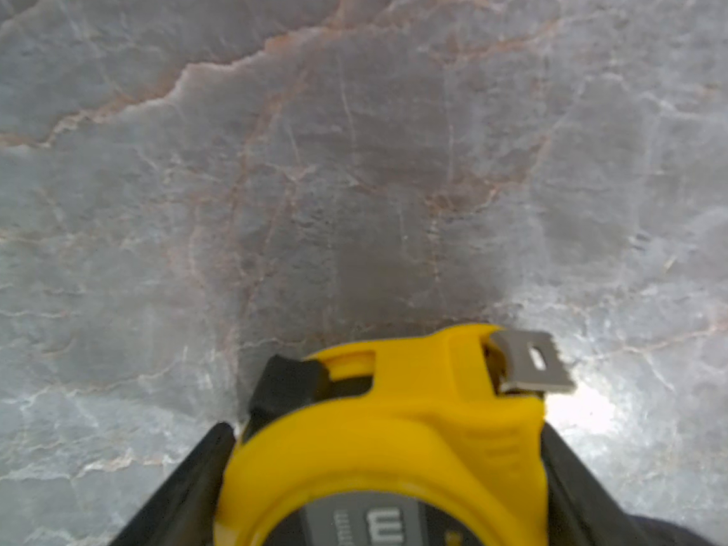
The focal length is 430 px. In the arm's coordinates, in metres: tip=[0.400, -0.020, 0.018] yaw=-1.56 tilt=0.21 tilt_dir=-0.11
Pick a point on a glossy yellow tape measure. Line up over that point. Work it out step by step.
Glossy yellow tape measure: at (384, 472)
Spot straight below the gripper: (374, 450)
Error right in the image ≈ 0.001 m
Error up in the image ≈ 0.022 m, after correcting for the viewing angle (in raw pixels, the point is below the landing spot)
Image right, in the arm's axes = (cos(yaw), sin(yaw)) = (cos(-1.56), sin(-1.56)) = (0.011, -1.000)
Image up, in the arm's axes = (-sin(yaw), cos(yaw)) = (1.000, 0.011)
Move = error right · image right + error up · image up = 0.001 · (0.011, -1.000) + 0.022 · (1.000, 0.011) = (0.022, -0.001) m
Goal = tip + move = (0.400, -0.020) + (0.022, -0.001) = (0.422, -0.021) m
Length of the move = √(0.022² + (-0.001)²) = 0.022 m
Lined up to begin with (within 0.02 m)? 0.022 ≥ 0.02, so no
